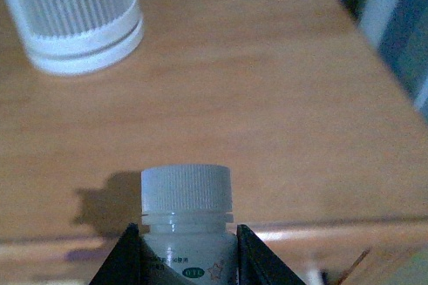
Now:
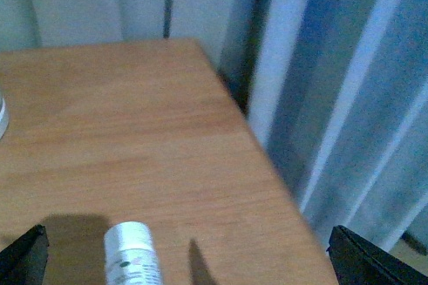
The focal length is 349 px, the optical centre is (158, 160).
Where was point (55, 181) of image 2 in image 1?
[198, 79]
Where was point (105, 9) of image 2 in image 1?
out of view
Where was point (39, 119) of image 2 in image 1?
[173, 25]
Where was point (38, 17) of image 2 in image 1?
out of view
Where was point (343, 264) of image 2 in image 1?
on the gripper
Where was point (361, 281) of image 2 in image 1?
on the gripper
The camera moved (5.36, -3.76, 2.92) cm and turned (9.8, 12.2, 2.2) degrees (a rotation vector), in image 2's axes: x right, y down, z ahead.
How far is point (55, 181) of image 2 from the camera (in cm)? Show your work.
Same point in image 1: (198, 79)
Lens distortion: small
Without the rotation = (198, 79) rotated by (-9.8, -12.2, -2.2) degrees = (121, 140)
Disparity in x = 121 - 55 = 66 px
Pixels from centre = 121 - 158 = -37 px
Depth = (focal length * move right - pixels from centre * move ahead) / disparity = (349 * 5.36 - (-37) * 2.92) / 66 = (1870.64 - (-108.04)) / 66 = 1978.68 / 66 = 30.0 cm
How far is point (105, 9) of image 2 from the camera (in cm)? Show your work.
Same point in image 1: out of view, so can't triangulate
Depth by eye ~ 44.6 cm
